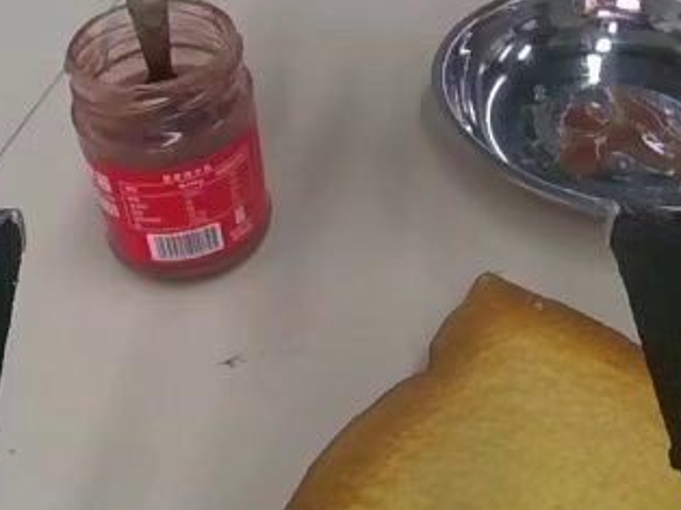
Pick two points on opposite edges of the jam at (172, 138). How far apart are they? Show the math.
Actual size ~ 5.1 cm
Endpoints: (83, 151), (259, 126)
Size in the image = sqrt((259 - 83)**2 + (151 - 126)**2) = 178 px
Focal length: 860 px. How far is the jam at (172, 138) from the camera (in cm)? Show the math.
Distance from the camera = focal length * actual size / size in the image = 860 * 5.1 / 178 = 24.6 cm
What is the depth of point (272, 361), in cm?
24.8
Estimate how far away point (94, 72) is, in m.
0.243
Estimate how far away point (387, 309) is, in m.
0.257
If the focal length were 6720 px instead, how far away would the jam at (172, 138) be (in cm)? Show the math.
Distance from the camera = focal length * actual size / size in the image = 6720 * 5.1 / 178 = 192.5 cm
